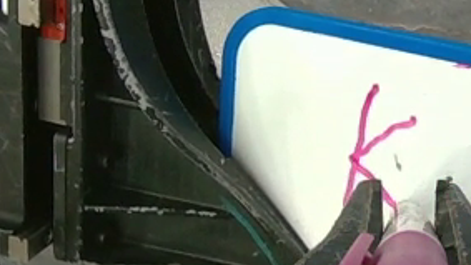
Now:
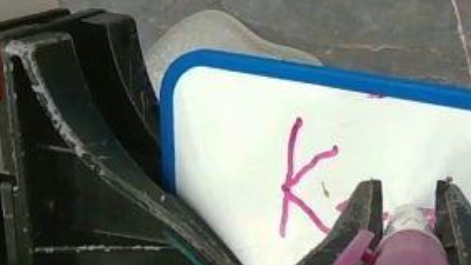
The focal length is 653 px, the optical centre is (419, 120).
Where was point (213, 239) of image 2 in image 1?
[271, 208]
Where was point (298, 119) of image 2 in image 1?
[375, 85]
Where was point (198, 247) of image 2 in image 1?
[257, 215]
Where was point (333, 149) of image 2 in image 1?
[411, 119]
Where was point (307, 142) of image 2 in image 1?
[381, 111]
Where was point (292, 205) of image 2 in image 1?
[355, 178]
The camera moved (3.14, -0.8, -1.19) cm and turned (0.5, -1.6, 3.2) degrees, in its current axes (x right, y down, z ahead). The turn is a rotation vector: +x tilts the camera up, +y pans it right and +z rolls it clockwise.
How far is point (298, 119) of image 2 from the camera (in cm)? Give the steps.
Match in image 1: (375, 85)
Lens distortion: small
Corrected for the turn = (375, 85) rotated by (-0.5, 1.6, -3.2) degrees = (392, 93)
Shift in x = 392 − 298 = 94 px
Pixels from centre = 392 − 419 = -27 px
Depth = (focal length × move right − pixels from centre × move ahead) ÷ shift = (653 × 3.14 − (-27) × (-1.19)) ÷ 94 = (2050.42 − 32.13) ÷ 94 = 2018.29 ÷ 94 = 21.5 cm
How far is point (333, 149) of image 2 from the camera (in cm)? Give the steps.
Match in image 1: (411, 119)
Lens distortion: small
Corrected for the turn = (411, 119) rotated by (-0.5, 1.6, -3.2) degrees = (429, 125)
Shift in x = 429 − 333 = 96 px
Pixels from centre = 429 − 419 = 10 px
Depth = (focal length × move right − pixels from centre × move ahead) ÷ shift = (653 × 3.14 − 10 × (-1.19)) ÷ 96 = (2050.42 − (-11.9)) ÷ 96 = 2062.32 ÷ 96 = 21.5 cm
